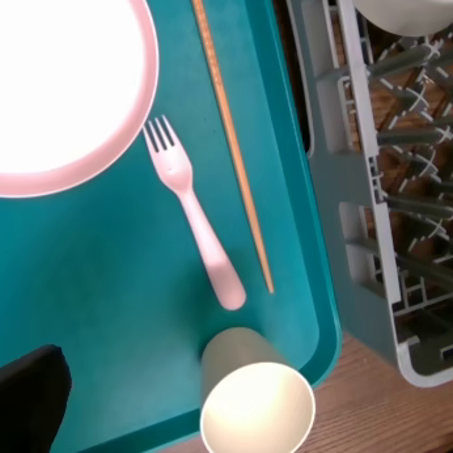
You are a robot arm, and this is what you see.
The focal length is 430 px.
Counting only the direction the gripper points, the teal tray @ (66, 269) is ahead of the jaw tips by 19.0 cm.
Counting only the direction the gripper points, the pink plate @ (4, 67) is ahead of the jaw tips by 22.1 cm.
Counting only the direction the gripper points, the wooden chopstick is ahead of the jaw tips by 25.9 cm.
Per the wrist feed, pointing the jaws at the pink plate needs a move up.
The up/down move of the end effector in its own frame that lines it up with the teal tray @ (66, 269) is 9.7 cm down.
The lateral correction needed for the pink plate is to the left.
